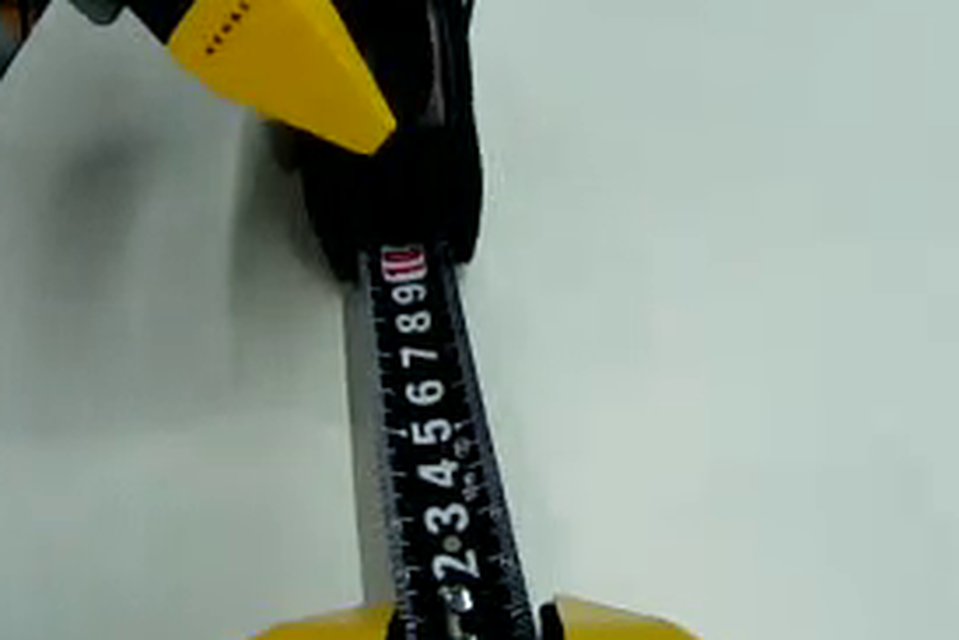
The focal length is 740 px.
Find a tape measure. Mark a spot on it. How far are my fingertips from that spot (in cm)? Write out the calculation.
Where the fingertips would meet: pixel (475, 596), depth ~ 12.5 cm
Tape measure: pixel (449, 543), depth ~ 12.6 cm
Ahead = object depth - fingertip depth = 12.6 - 12.5 = 0.1 cm
Right of the fingertips ~ -0.5 cm
Down from the fingertips ~ -1.0 cm
Straight-line distance = sqrt(ahead**2 + right**2 + down**2) = sqrt(0.1**2 + (-0.5)**2 + (-1.0)**2) = 1.1 cm
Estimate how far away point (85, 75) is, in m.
0.29
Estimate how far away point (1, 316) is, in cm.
19.6
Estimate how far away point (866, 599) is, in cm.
13.1
